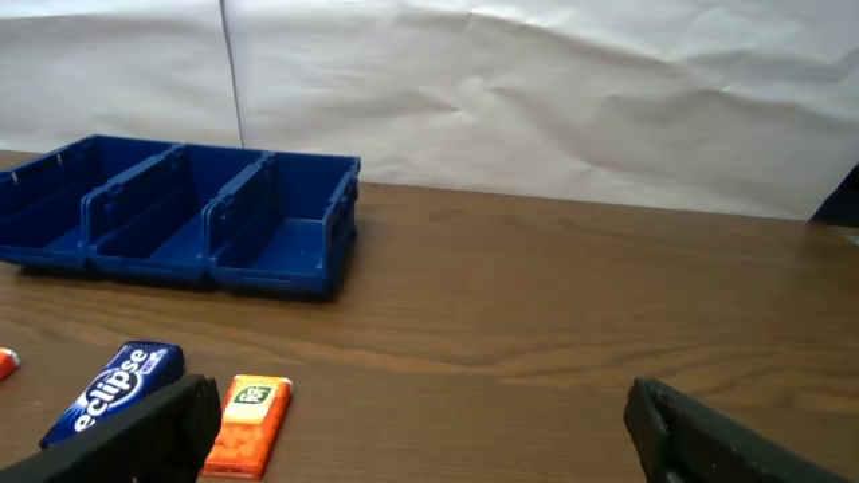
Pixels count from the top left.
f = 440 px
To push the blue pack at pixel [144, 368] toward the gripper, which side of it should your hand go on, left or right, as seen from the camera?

left

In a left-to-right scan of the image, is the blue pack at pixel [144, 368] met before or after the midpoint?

before

